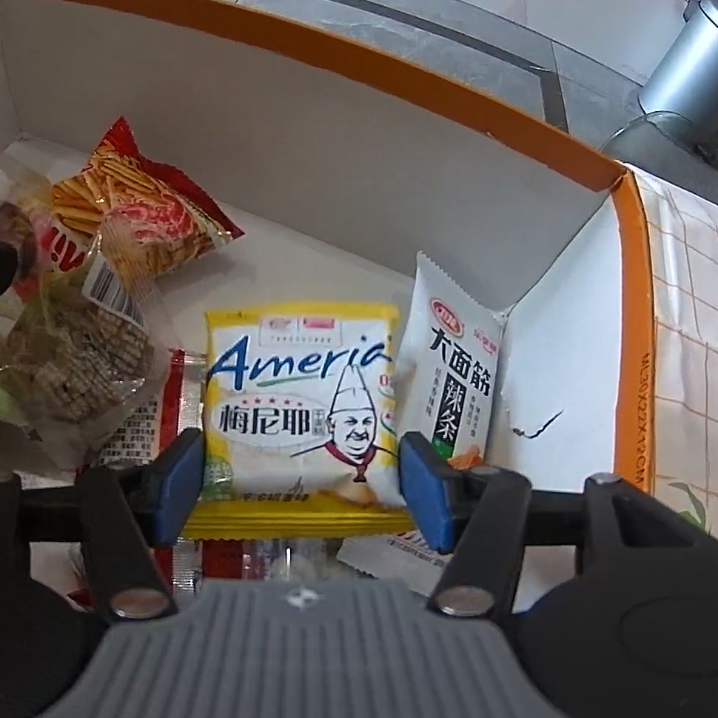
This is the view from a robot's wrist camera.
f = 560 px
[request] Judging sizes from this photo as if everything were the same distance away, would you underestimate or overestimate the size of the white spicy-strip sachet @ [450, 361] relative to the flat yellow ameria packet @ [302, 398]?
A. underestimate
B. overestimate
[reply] A
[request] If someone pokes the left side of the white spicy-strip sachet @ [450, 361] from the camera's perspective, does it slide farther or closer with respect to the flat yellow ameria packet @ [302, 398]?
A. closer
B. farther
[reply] B
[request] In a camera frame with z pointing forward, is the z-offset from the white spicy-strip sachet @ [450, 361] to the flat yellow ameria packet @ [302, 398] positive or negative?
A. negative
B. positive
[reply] A
